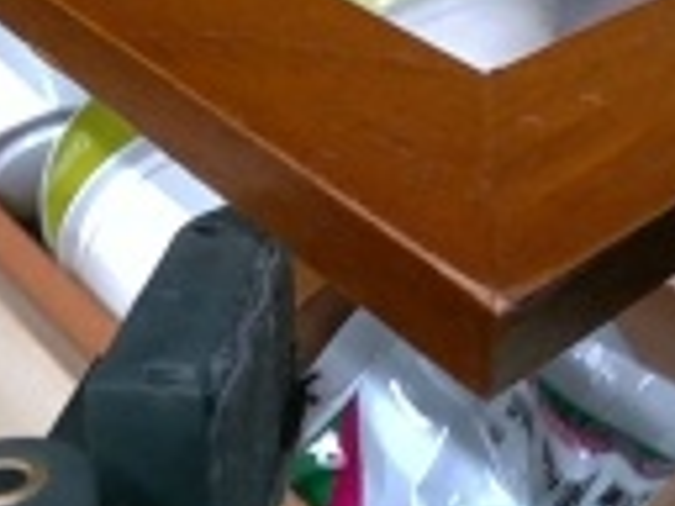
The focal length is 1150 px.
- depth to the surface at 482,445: 16 centimetres.
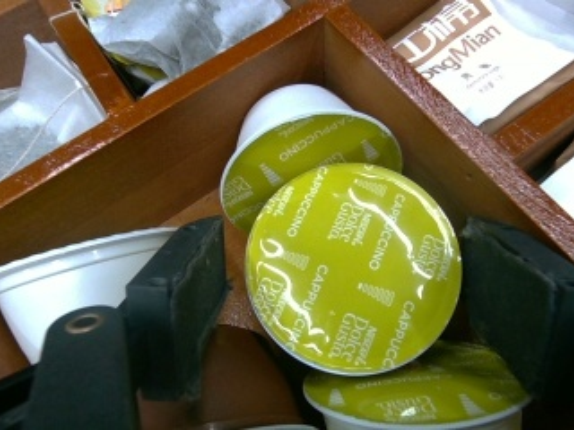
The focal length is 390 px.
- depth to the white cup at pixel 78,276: 9 centimetres.
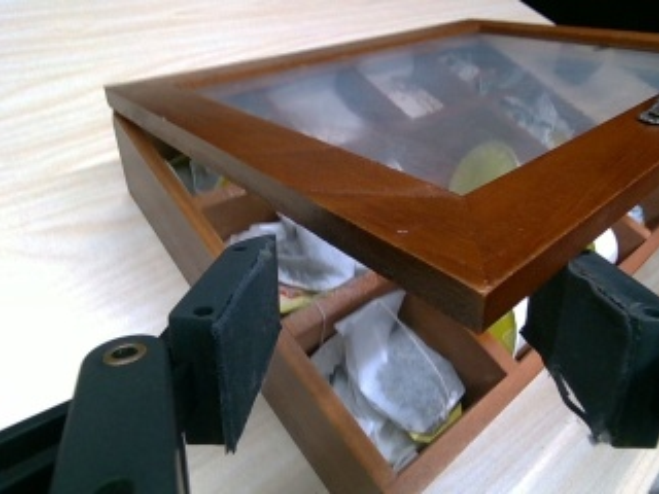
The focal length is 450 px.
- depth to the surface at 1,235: 21 centimetres.
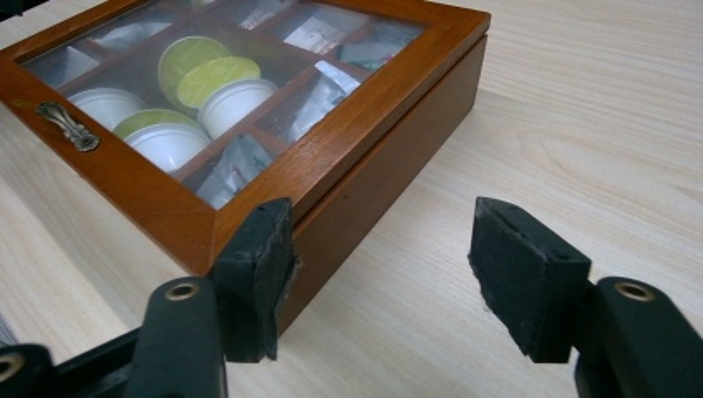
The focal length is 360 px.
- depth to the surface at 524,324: 8 centimetres.
